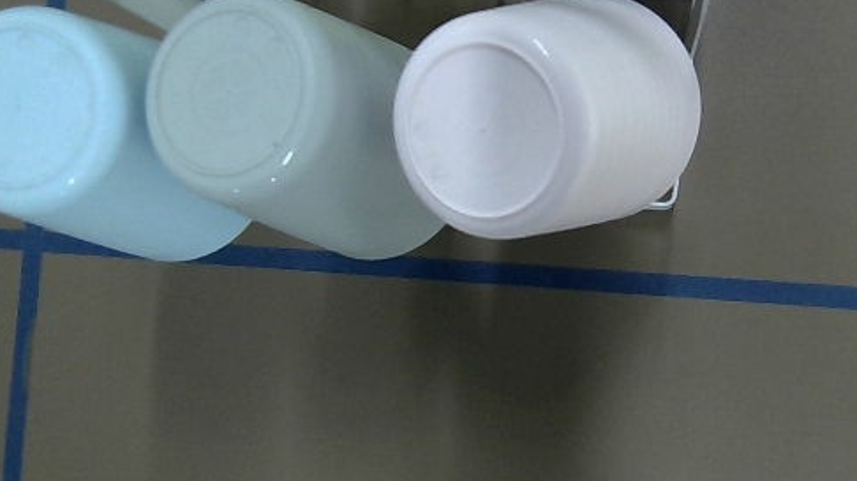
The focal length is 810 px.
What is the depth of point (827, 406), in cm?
34.7
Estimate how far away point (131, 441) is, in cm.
37.8
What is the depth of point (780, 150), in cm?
35.2
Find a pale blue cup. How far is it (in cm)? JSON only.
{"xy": [67, 162], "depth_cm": 21.5}
